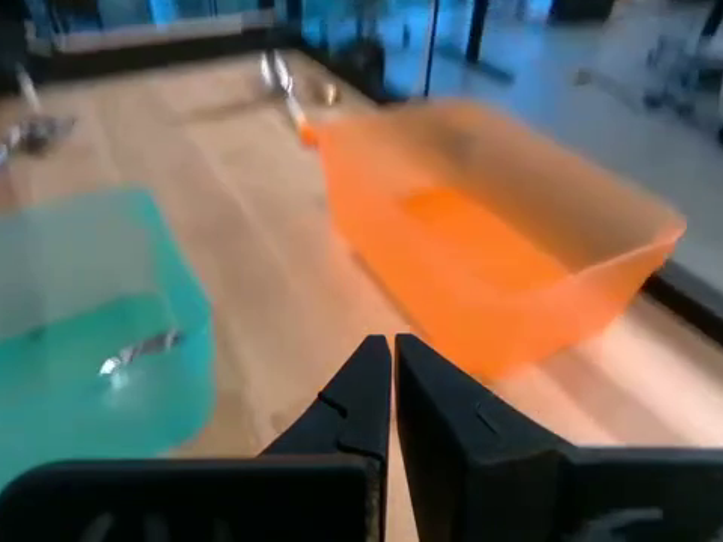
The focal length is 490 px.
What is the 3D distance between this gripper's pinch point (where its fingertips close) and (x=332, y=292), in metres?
0.19

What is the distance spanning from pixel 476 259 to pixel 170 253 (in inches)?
7.55

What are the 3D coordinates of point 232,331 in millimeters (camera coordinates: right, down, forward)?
(-72, 34, 270)

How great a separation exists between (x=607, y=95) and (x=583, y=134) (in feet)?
2.07

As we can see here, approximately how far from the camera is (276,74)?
20.76 inches

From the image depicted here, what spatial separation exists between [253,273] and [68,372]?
11.6cm

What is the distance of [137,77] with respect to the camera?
55.7cm

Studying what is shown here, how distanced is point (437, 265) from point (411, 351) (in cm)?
14.4

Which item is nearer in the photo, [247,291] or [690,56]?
[247,291]

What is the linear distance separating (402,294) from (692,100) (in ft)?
10.91

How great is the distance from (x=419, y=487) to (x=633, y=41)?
450.9 centimetres

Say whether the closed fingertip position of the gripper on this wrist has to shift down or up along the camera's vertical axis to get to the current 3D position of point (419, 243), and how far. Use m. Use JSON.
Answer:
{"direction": "up", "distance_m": 0.032}

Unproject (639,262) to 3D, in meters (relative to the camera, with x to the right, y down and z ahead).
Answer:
(0.131, -0.004, 0.234)

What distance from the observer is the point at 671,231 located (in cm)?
25.0

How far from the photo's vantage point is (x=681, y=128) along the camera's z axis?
2577 mm

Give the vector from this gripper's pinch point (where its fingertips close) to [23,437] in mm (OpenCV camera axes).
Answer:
(-123, 38, 53)

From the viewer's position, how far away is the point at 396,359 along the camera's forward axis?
3.62 inches

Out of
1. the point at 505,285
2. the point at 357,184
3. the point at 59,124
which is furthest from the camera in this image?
the point at 59,124

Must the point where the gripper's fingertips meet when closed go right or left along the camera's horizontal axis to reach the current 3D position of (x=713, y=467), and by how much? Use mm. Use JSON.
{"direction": "right", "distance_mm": 18}

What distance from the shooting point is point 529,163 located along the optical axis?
0.33 metres

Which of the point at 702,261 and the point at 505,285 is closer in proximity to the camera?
the point at 505,285

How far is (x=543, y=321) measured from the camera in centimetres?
22.7

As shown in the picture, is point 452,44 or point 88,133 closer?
point 88,133

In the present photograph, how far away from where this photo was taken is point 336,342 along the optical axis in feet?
0.88

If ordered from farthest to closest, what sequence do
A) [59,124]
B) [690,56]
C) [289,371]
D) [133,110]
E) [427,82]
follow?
[690,56] → [427,82] → [133,110] → [59,124] → [289,371]

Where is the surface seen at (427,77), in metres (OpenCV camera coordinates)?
(0.369, -1.101, 2.796)

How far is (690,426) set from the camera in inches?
9.33
